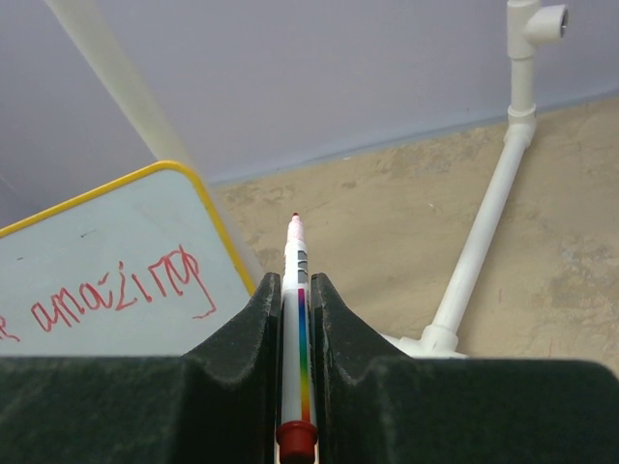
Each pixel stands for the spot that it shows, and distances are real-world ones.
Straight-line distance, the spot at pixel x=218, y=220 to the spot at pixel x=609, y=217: 42cm.
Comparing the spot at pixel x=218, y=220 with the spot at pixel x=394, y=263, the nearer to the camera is the spot at pixel x=218, y=220.
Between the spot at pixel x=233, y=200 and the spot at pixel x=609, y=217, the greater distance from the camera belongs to the spot at pixel x=233, y=200.
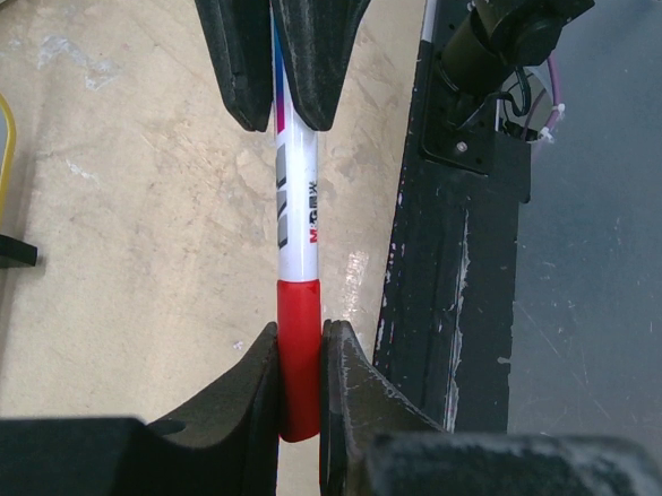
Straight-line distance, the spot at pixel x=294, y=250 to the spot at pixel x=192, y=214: 25cm.
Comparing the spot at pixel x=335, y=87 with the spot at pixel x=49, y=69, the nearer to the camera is the spot at pixel x=335, y=87.
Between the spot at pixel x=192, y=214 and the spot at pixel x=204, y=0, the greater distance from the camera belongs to the spot at pixel x=192, y=214.
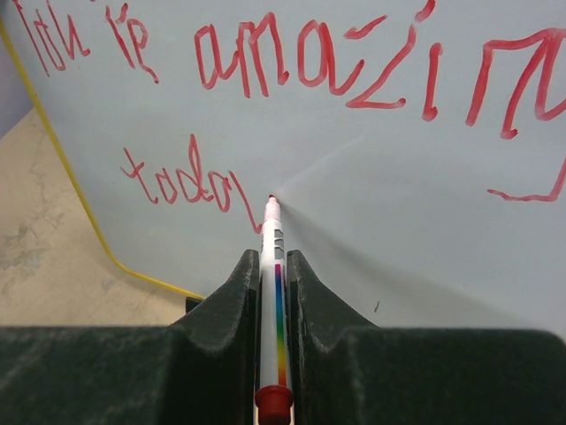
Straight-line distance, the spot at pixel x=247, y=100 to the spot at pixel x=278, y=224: 6cm.
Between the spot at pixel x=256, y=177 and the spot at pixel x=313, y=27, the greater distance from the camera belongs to the spot at pixel x=256, y=177.
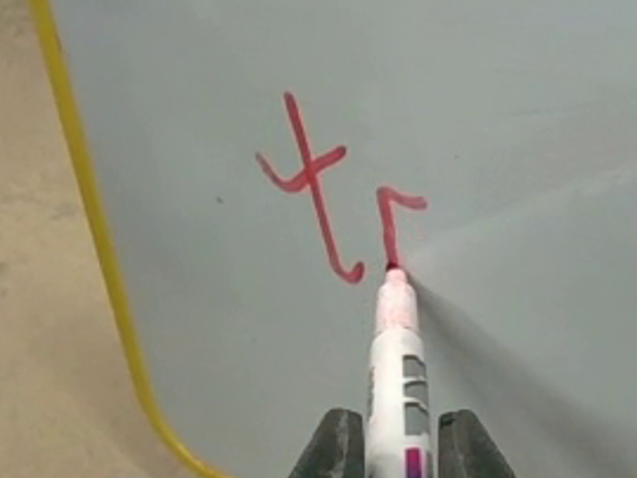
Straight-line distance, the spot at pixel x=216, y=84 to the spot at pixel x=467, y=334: 7cm.
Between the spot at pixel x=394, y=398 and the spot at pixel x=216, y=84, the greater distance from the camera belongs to the spot at pixel x=216, y=84.
